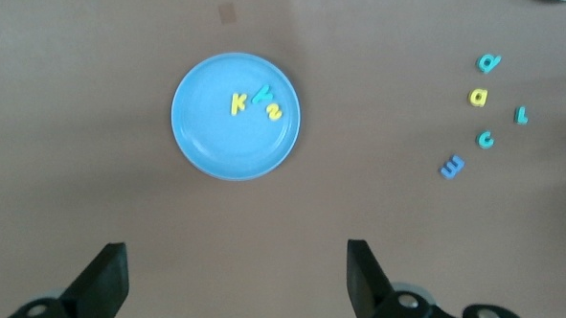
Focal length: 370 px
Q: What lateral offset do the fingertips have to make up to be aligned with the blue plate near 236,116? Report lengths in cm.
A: left by 3 centimeters
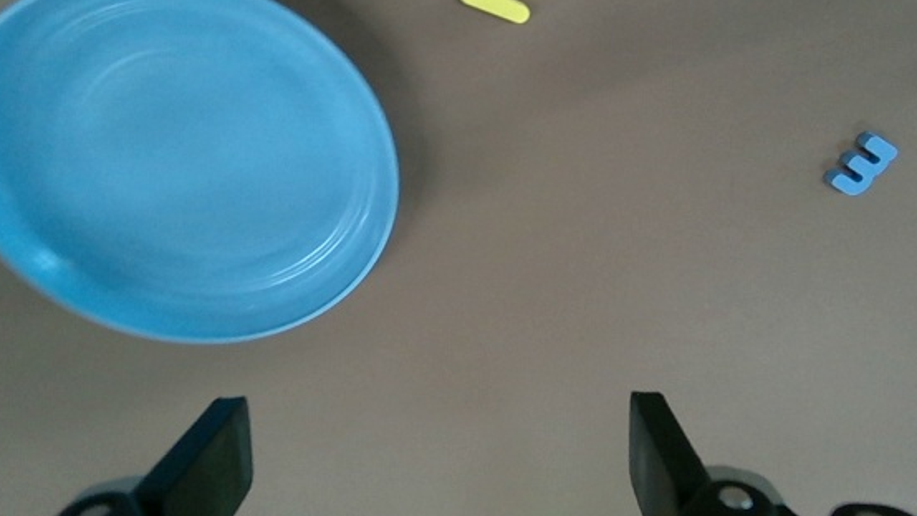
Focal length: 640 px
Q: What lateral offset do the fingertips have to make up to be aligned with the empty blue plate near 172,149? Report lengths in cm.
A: left by 14 centimeters
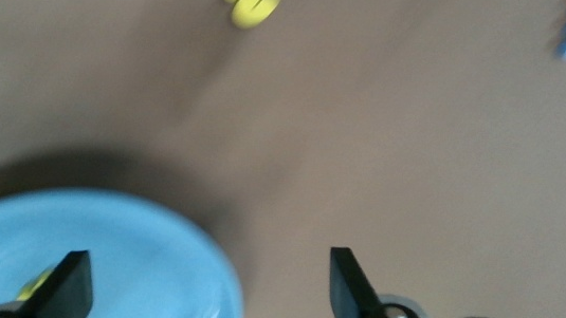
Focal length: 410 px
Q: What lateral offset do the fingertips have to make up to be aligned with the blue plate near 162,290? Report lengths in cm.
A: left by 4 centimeters
